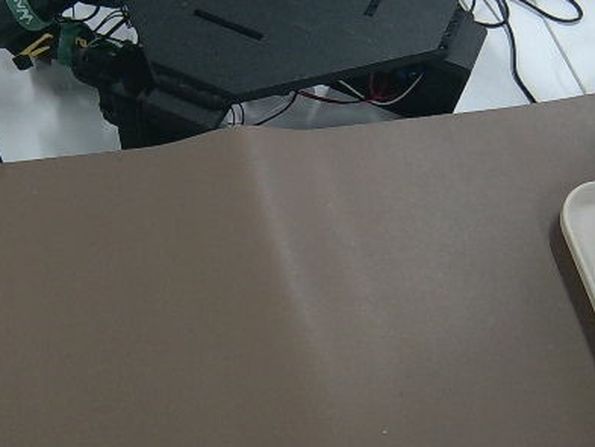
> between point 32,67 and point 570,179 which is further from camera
Point 32,67
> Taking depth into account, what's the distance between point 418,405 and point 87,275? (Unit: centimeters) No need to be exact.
20 cm
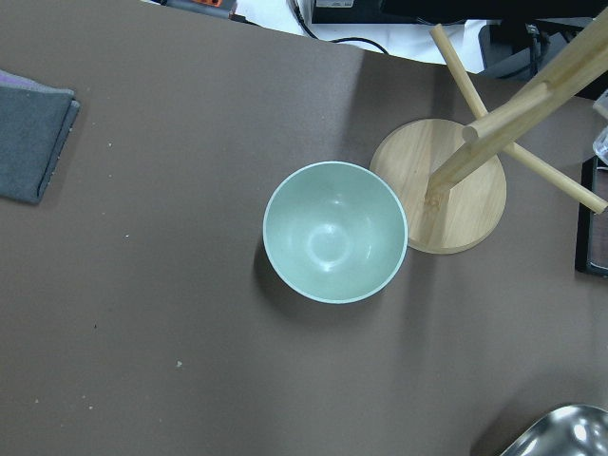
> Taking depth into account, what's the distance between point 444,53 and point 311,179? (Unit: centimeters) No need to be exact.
16 cm
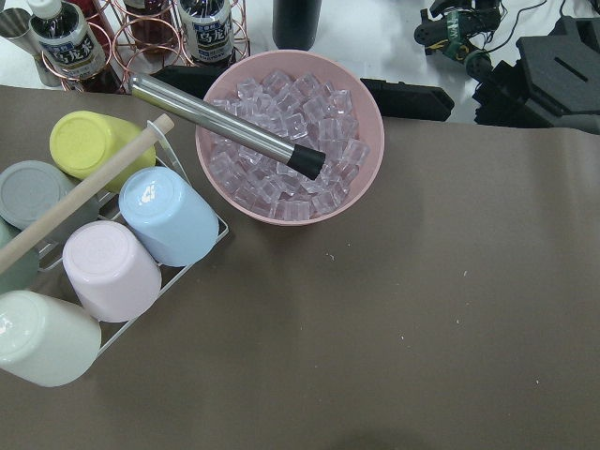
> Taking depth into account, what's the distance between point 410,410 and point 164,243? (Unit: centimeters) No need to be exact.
33 cm
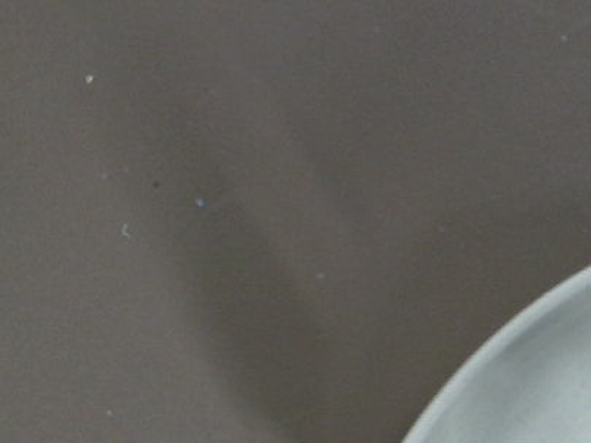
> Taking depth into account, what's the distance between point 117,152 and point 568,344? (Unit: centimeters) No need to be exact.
11 cm
